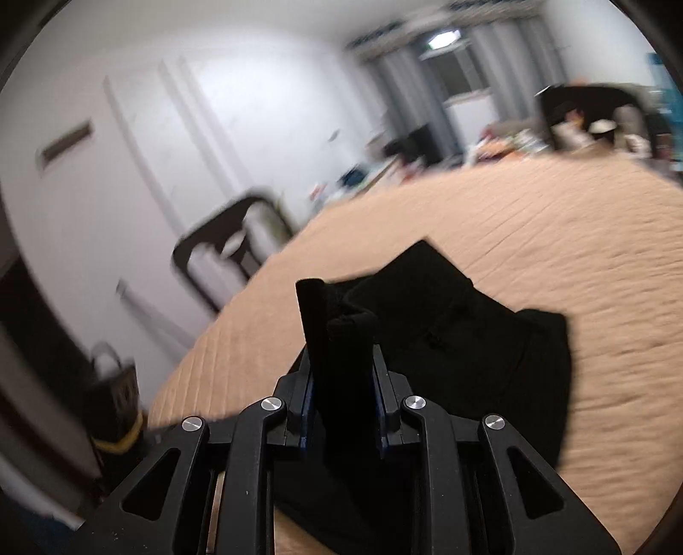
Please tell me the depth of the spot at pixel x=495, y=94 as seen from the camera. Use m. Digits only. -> 2.533
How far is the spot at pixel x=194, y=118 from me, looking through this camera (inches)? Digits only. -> 51.9
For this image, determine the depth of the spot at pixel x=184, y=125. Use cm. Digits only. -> 126.4
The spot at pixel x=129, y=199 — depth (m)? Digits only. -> 1.035
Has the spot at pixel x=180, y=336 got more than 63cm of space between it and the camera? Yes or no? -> yes
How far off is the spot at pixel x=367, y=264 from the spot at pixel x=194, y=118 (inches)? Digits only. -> 69.4
